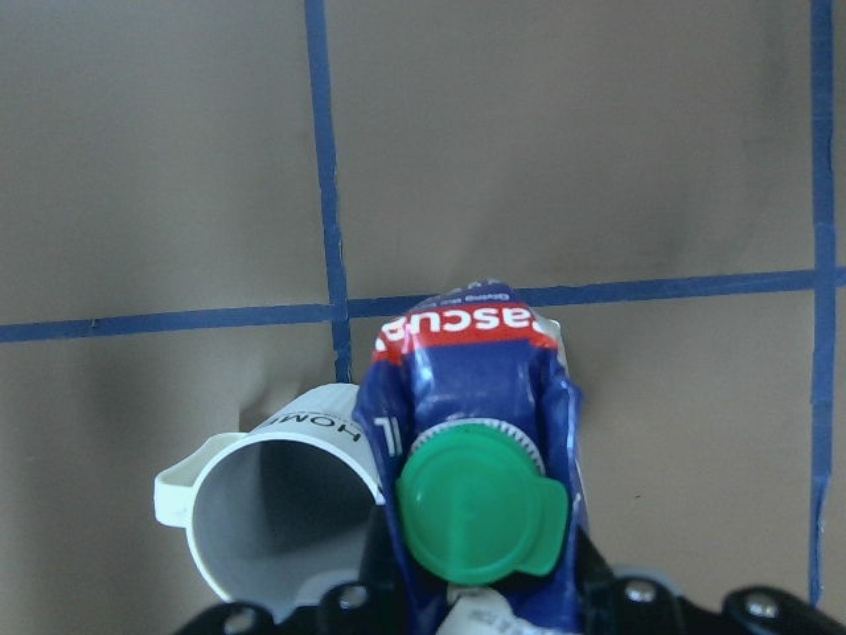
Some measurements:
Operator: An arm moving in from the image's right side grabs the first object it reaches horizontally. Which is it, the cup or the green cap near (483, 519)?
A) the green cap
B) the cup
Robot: A
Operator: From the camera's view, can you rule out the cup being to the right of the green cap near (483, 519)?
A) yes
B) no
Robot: A
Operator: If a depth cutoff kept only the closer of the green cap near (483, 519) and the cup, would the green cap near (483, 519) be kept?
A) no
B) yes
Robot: B
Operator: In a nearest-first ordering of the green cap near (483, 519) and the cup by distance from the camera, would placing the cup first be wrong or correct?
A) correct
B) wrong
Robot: B
